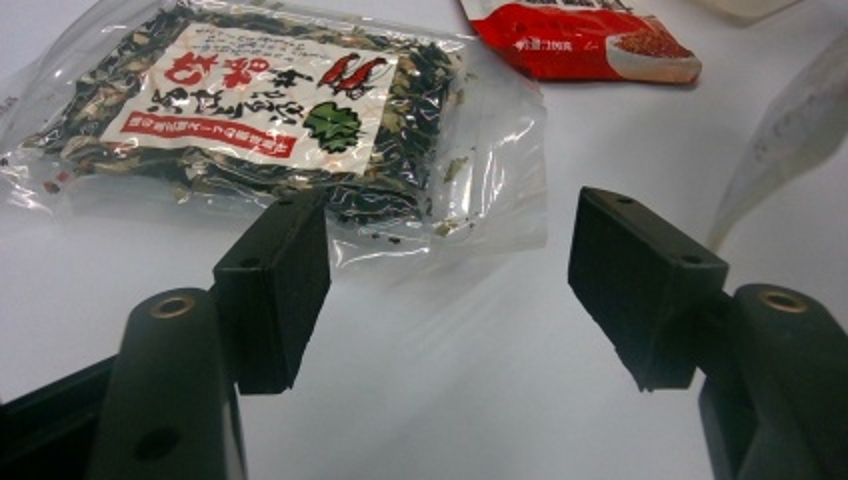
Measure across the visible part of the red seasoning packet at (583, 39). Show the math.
Real size ≈ 12.8 cm
Edges: (481, 36), (677, 42)
Size in pixels = sqrt((677 - 481)^2 + (42 - 36)^2) = 196 px
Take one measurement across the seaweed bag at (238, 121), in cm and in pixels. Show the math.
Real size ≈ 25.4 cm
Edges: (29, 83), (543, 177)
Size in pixels = sqrt((543 - 29)^2 + (177 - 83)^2) = 523 px
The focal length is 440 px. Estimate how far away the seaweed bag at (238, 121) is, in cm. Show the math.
Depth = focal length * real size / size in pixels = 440 * 25.4 / 523 = 21.4 cm
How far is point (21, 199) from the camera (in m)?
0.177
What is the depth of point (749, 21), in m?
0.343
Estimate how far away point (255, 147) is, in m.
0.190
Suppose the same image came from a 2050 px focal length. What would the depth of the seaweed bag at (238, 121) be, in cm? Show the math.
Depth = focal length * real size / size in pixels = 2050 * 25.4 / 523 = 99.6 cm
